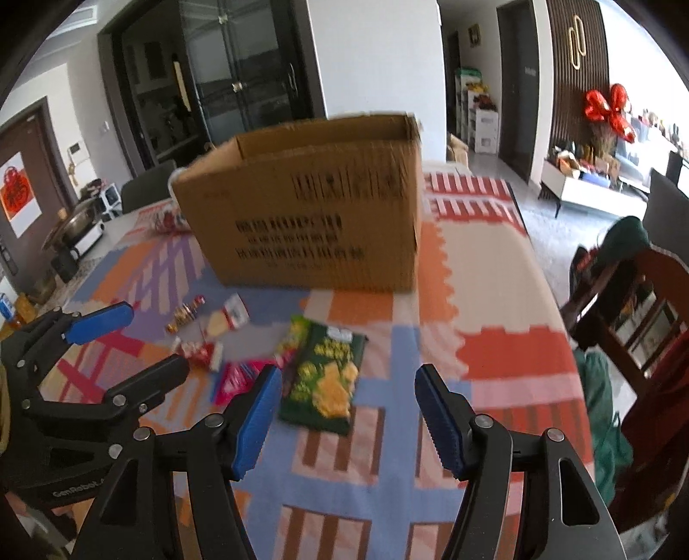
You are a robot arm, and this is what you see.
Question: What is the depth value of the dark green bag at <330, 375>?
Answer: 19.1 cm

Question: Work out how far point <436, 215> is from the camera's viewpoint.
Answer: 35.5 cm

Question: From this vantage point, how far off is point <254, 85>?
Answer: 104.3 cm

Question: Check whether point <405, 480> lies at a greater depth than point <446, 442>.
Answer: yes

Question: Need the farther of point <241, 219> and point <204, 117> from the camera.
Answer: point <204, 117>

Question: Depth to point <525, 359>, please.
Answer: 18.7 cm

Question: Distance, point <436, 215> to the dark green bag at <330, 375>?
Answer: 27.8 cm

